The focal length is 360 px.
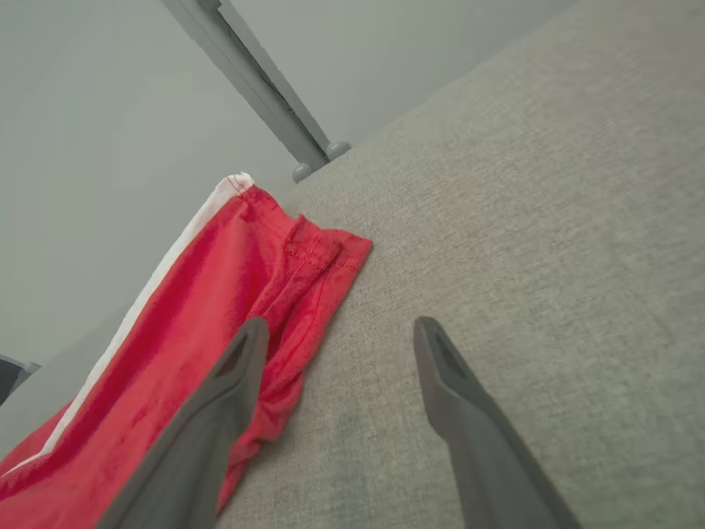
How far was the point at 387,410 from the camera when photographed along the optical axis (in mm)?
125

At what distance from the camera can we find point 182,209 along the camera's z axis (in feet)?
2.155

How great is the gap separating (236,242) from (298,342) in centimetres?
9.0

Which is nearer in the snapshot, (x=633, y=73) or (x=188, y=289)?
(x=633, y=73)

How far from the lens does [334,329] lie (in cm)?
16.4

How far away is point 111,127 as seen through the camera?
1.788ft

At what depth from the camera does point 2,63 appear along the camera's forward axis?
469 millimetres

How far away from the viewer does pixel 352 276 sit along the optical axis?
0.177 m

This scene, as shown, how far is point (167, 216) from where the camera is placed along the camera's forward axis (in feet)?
2.172

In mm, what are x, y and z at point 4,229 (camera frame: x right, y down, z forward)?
(-658, -68, 639)

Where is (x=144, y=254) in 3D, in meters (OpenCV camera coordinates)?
(-0.425, -0.021, 0.717)

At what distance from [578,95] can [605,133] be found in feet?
0.118

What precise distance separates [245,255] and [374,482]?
14.6cm

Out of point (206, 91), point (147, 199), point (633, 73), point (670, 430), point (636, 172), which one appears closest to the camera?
point (670, 430)

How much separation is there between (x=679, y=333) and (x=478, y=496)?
0.260 feet

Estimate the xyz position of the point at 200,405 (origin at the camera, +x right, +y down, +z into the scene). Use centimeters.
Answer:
(-3.2, 2.9, 7.1)

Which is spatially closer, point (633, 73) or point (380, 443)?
point (380, 443)

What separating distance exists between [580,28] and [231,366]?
0.856 feet

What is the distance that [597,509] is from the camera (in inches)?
3.19

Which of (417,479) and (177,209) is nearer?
(417,479)

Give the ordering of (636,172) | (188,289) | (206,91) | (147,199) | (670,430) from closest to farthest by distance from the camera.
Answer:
(670,430), (636,172), (188,289), (206,91), (147,199)

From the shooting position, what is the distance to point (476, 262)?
0.482 ft

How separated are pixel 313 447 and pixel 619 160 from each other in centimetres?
15.9
